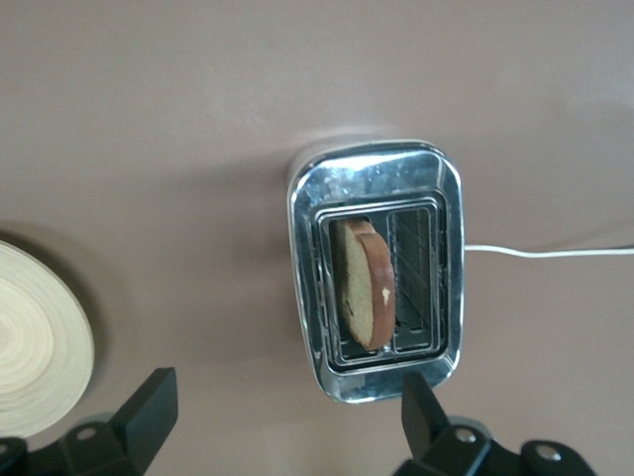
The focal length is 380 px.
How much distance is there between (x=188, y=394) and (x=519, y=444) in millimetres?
553

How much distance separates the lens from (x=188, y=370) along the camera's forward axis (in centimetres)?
55.6

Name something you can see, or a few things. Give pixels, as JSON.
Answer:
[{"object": "white cord", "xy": [546, 254]}]

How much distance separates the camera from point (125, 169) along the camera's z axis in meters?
0.472

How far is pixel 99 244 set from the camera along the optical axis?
0.496 metres

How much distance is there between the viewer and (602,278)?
569 mm

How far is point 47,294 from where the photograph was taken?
486 mm

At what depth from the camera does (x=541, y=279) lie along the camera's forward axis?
562 millimetres

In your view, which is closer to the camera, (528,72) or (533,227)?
(528,72)

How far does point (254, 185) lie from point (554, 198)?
0.412 m

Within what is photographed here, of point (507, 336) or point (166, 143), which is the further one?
point (507, 336)

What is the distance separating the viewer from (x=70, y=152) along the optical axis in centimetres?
46.2

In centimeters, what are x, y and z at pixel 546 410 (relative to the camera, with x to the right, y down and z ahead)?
(37.6, 28.2, 62.9)

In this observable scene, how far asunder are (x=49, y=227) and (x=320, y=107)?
377mm

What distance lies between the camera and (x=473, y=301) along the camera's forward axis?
0.564 metres

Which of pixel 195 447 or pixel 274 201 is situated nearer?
pixel 274 201

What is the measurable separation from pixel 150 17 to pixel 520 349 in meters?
0.679

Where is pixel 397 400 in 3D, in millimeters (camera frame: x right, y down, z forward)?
(123, 252, 601)
